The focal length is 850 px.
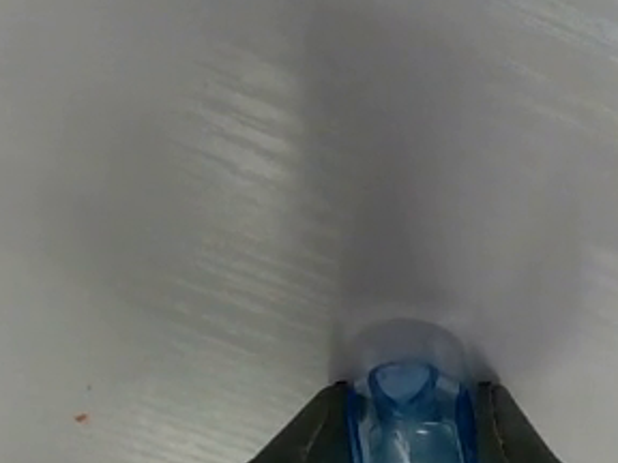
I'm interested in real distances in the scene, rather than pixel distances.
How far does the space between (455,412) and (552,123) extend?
0.168ft

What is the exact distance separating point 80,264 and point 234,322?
0.026 metres

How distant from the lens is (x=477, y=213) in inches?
5.03

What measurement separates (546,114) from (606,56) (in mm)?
11

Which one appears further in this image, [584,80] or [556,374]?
[556,374]

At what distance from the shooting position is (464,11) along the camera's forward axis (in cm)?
11.2

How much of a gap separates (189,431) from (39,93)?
0.068 m

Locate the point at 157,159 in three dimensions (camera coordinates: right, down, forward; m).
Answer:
(-0.022, -0.010, 0.132)

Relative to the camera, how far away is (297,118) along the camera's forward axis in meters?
0.124

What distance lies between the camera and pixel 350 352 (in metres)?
0.147

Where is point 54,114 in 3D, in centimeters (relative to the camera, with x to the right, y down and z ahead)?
(-3.6, -1.7, 13.1)

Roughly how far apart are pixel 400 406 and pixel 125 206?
53 mm

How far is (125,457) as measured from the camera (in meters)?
0.169

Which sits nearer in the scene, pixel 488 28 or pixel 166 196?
pixel 488 28

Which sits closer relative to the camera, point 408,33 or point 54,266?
point 408,33

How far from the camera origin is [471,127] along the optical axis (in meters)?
0.121

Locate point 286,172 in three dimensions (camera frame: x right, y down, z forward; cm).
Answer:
(-0.3, -0.9, 13.0)

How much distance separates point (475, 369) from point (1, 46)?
8.8cm

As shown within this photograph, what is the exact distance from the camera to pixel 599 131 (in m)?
0.118

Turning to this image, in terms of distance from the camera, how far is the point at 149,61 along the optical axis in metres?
0.124

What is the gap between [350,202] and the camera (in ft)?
0.428
